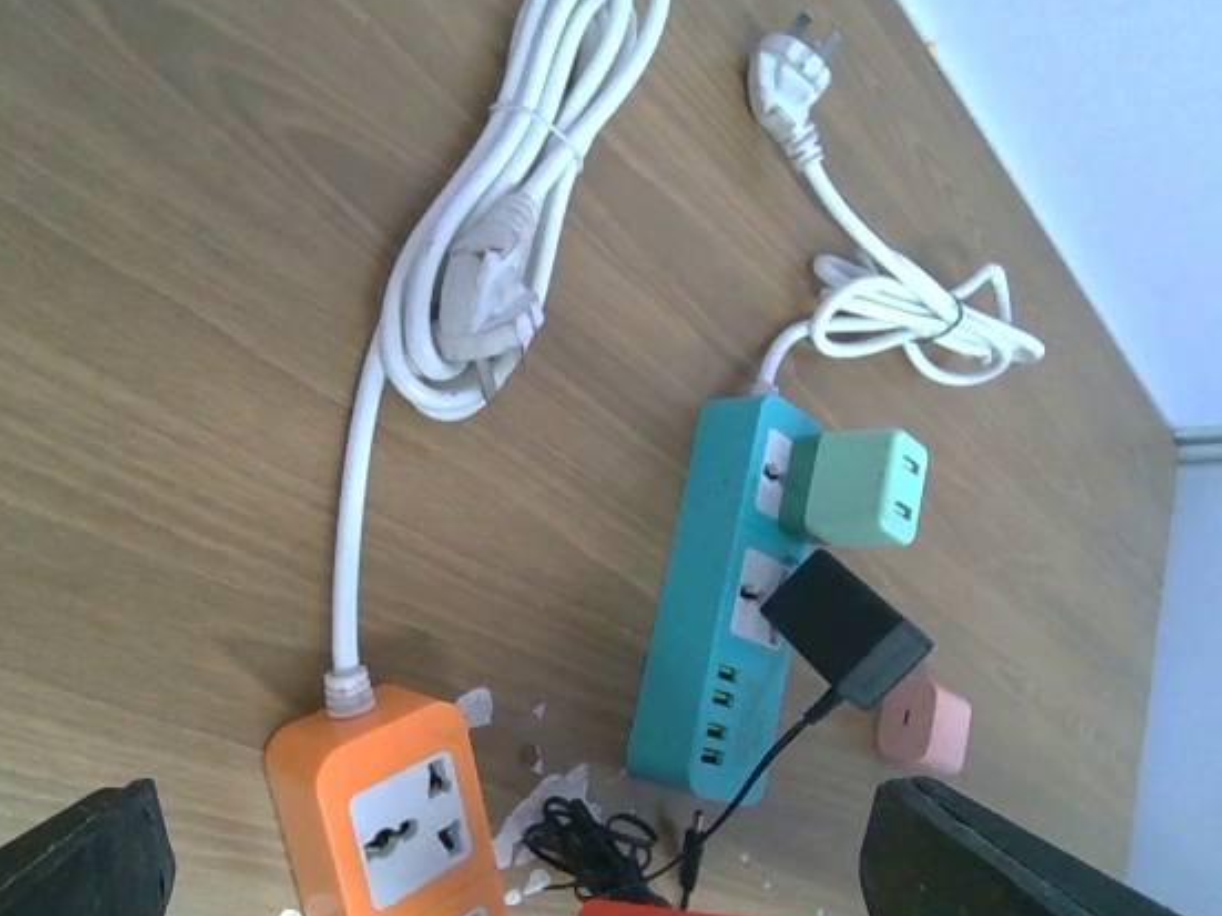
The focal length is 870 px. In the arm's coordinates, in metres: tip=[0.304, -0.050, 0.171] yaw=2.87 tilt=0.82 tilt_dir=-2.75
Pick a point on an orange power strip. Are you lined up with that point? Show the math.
Orange power strip: at (375, 792)
Where the gripper would land if it went straight down: (107, 675)
Offset right in the image ≈ 0.059 m
Offset up in the image ≈ -0.034 m
Image right, in the arm's axes = (cos(yaw), sin(yaw)) = (cos(2.87), sin(2.87)) = (-0.963, 0.268)
Image up, in the arm's axes = (-sin(yaw), cos(yaw)) = (-0.268, -0.963)
Move = offset right · image right + offset up · image up = 0.059 · (-0.963, 0.268) + (-0.034) · (-0.268, -0.963) = (-0.048, 0.049) m
Target = tip + move = (0.304, -0.050) + (-0.048, 0.049) = (0.256, -0.001) m
Distance to move = √((-0.048)² + 0.049²) = 0.069 m
Lined up (within 0.02 m)? 0.069 ≥ 0.02, so no
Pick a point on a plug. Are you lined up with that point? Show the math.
Plug: at (790, 76)
Where the gripper would land if it went straight down: (107, 675)
Offset right in the image ≈ 0.263 m
Offset up in the image ≈ 0.227 m
Image right, in the arm's axes = (cos(yaw), sin(yaw)) = (cos(2.87), sin(2.87)) = (-0.963, 0.268)
Image up, in the arm's axes = (-sin(yaw), cos(yaw)) = (-0.268, -0.963)
Move = offset right · image right + offset up · image up = 0.263 · (-0.963, 0.268) + 0.227 · (-0.268, -0.963) = (-0.314, -0.148) m
Target = tip + move = (0.304, -0.050) + (-0.314, -0.148) = (-0.010, -0.198) m
Distance to move = √((-0.314)² + (-0.148)²) = 0.347 m
Lined up (within 0.02 m)? 0.347 ≥ 0.02, so no
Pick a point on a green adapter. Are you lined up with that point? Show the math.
Green adapter: at (854, 491)
Where the gripper would land if it went straight down: (107, 675)
Offset right in the image ≈ 0.242 m
Offset up in the image ≈ 0.049 m
Image right, in the arm's axes = (cos(yaw), sin(yaw)) = (cos(2.87), sin(2.87)) = (-0.963, 0.268)
Image up, in the arm's axes = (-sin(yaw), cos(yaw)) = (-0.268, -0.963)
Move = offset right · image right + offset up · image up = 0.242 · (-0.963, 0.268) + 0.049 · (-0.268, -0.963) = (-0.246, 0.018) m
Target = tip + move = (0.304, -0.050) + (-0.246, 0.018) = (0.058, -0.032) m
Distance to move = √((-0.246)² + 0.018²) = 0.247 m
Lined up (within 0.02 m)? 0.247 ≥ 0.02, so no
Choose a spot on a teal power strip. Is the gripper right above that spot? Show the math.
Teal power strip: at (717, 664)
Where the gripper would land if it went straight down: (107, 675)
Offset right in the image ≈ 0.203 m
Offset up in the image ≈ -0.014 m
Image right, in the arm's axes = (cos(yaw), sin(yaw)) = (cos(2.87), sin(2.87)) = (-0.963, 0.268)
Image up, in the arm's axes = (-sin(yaw), cos(yaw)) = (-0.268, -0.963)
Move = offset right · image right + offset up · image up = 0.203 · (-0.963, 0.268) + (-0.014) · (-0.268, -0.963) = (-0.192, 0.068) m
Target = tip + move = (0.304, -0.050) + (-0.192, 0.068) = (0.112, 0.018) m
Distance to move = √((-0.192)² + 0.068²) = 0.204 m
Lined up (within 0.02 m)? 0.204 ≥ 0.02, so no
